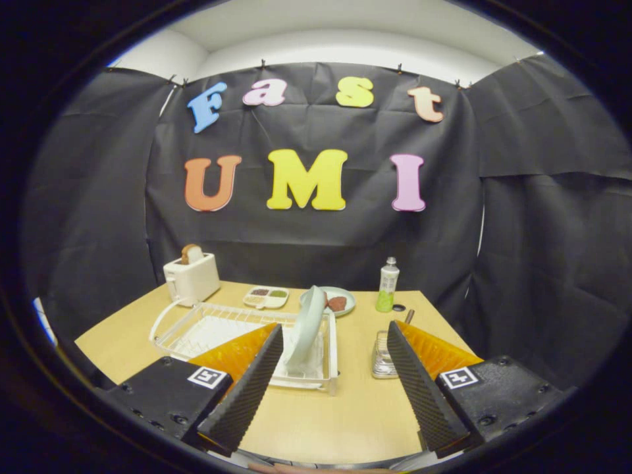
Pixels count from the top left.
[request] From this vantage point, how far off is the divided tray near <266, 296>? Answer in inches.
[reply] 28.6
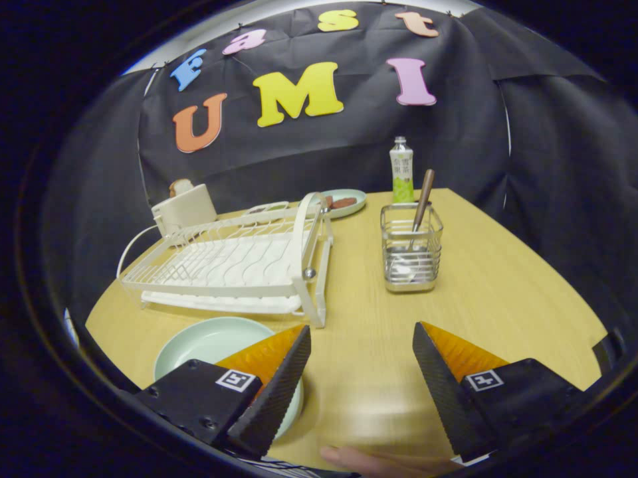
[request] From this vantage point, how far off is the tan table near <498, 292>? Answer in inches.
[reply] 7.9
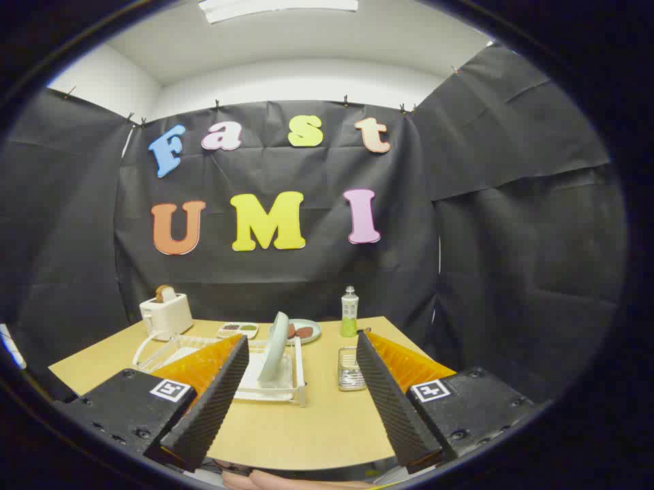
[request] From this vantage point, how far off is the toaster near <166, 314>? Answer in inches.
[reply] 22.0
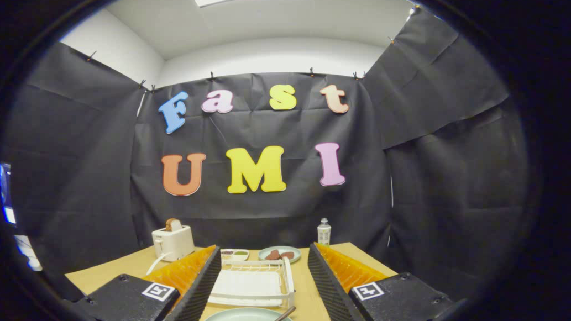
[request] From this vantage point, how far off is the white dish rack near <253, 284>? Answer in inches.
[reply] 16.6
